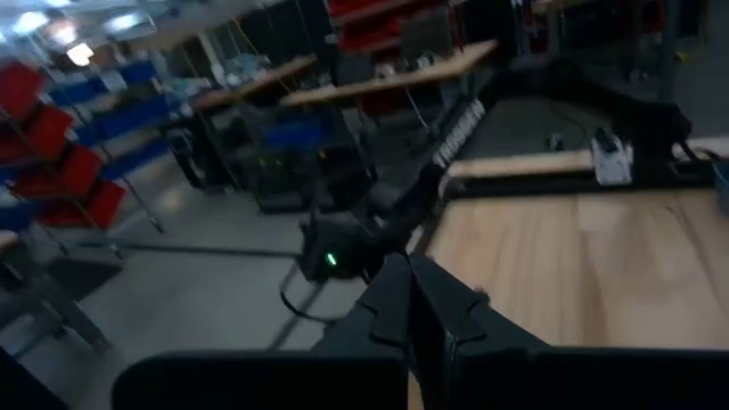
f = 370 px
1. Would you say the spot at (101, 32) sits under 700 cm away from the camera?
Yes.
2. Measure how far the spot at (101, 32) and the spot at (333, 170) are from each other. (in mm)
Around 4107 mm.
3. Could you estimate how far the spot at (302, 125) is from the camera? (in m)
Around 3.313 m.
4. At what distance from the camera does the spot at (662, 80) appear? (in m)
Around 2.327 m.
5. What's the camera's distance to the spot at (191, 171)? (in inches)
Around 160.2 in.
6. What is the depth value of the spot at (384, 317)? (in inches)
Around 2.7 in.
